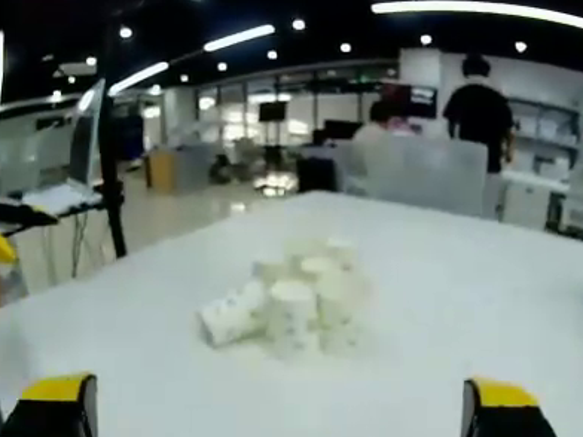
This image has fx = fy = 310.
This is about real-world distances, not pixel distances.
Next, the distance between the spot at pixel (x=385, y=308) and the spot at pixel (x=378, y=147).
about 86 cm
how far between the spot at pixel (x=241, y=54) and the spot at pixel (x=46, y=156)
about 424 cm
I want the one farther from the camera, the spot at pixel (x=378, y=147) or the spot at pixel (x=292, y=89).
the spot at pixel (x=292, y=89)
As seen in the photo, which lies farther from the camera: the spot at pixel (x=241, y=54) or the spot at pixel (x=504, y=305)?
the spot at pixel (x=241, y=54)
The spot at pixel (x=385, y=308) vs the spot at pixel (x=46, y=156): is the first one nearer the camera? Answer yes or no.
yes
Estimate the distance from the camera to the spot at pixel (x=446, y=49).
about 412 cm
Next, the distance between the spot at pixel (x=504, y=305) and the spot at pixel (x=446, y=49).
about 516 cm
